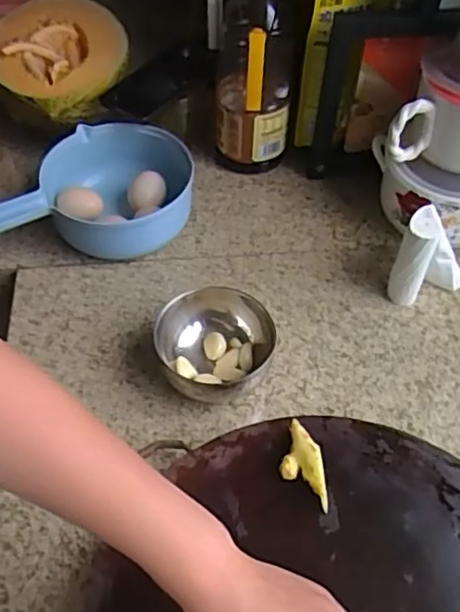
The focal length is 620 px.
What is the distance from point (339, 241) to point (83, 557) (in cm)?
44.5

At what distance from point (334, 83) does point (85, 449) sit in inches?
22.19

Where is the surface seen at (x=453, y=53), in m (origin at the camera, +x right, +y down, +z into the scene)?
(0.217, -0.245, 0.625)

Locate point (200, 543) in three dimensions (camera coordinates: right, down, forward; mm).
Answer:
(-18, 142, 357)

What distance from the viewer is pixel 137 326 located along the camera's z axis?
65.1 cm

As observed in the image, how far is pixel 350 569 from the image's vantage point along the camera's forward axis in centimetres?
45.8

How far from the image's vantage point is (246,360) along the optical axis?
1.968 ft

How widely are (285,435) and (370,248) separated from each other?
297mm

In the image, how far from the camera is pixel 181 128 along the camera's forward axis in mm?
781

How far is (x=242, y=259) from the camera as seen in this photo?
718 mm

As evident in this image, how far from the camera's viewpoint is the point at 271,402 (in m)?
0.600

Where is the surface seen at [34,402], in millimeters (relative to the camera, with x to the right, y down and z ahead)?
(-113, 57, 349)

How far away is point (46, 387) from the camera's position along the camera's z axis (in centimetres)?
35.9

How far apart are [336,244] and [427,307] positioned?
129 millimetres

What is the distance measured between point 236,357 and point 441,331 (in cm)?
22.5

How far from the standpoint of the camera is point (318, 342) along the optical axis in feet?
2.119

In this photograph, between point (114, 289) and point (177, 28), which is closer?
point (114, 289)

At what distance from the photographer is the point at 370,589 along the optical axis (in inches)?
17.66

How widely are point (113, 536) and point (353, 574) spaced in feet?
0.659
